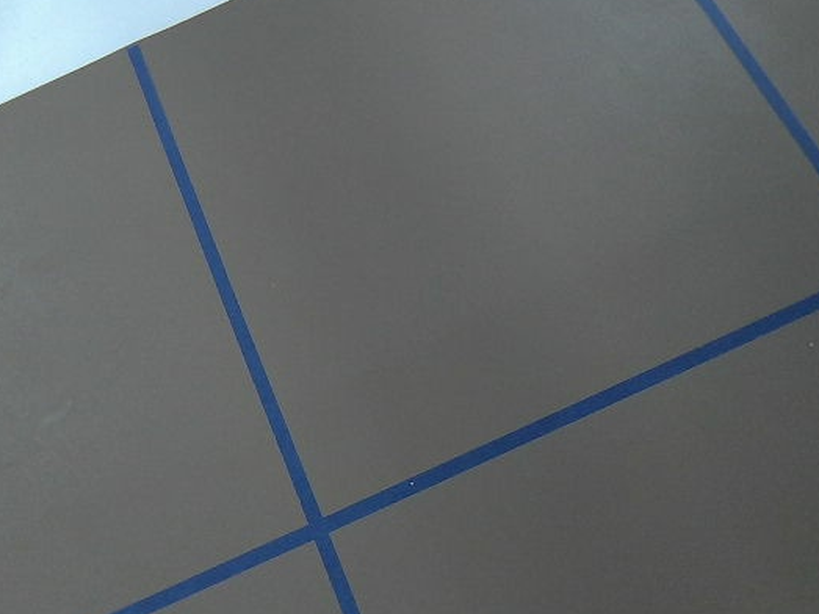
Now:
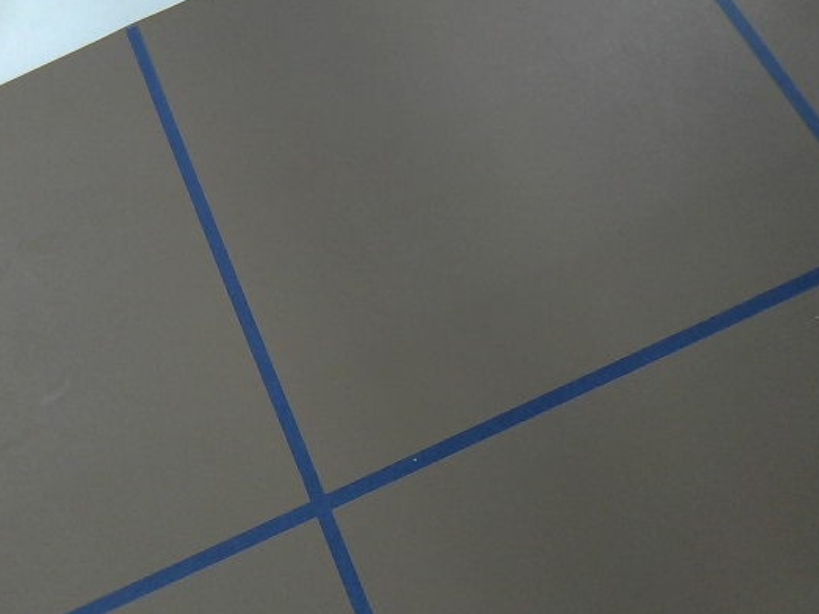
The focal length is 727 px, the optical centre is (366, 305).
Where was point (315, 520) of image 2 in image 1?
[313, 544]
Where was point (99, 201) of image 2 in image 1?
[100, 221]
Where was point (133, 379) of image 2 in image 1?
[133, 400]
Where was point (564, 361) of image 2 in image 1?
[561, 386]
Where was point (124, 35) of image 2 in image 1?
[125, 53]
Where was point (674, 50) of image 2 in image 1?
[672, 75]
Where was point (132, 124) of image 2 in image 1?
[133, 144]
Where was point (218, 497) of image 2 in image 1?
[217, 519]
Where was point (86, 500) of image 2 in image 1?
[87, 521]
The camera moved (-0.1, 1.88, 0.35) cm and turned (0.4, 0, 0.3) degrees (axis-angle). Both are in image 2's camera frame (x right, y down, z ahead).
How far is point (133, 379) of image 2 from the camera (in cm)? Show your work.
Match in image 1: (133, 400)
Lens distortion: small
Without the rotation = (133, 400) rotated by (-0.4, 0, -0.3) degrees = (133, 406)
Disparity in y = 406 - 379 = 27 px
Pixels from centre = 406 - 305 = 101 px
Depth = (focal length * move down - pixels from centre * move ahead) / disparity = (727 * 1.88 - 101 * 0.35) / 27 = (1366.76 - 35.35) / 27 = 1331.41 / 27 = 49.3 cm
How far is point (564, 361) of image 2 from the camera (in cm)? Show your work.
Match in image 1: (561, 386)
Lens distortion: small
Without the rotation = (561, 386) rotated by (-0.4, 0, -0.3) degrees = (562, 390)
Disparity in y = 390 - 361 = 29 px
Pixels from centre = 390 - 305 = 85 px
Depth = (focal length * move down - pixels from centre * move ahead) / disparity = (727 * 1.88 - 85 * 0.35) / 29 = (1366.76 - 29.75) / 29 = 1337.01 / 29 = 46.1 cm
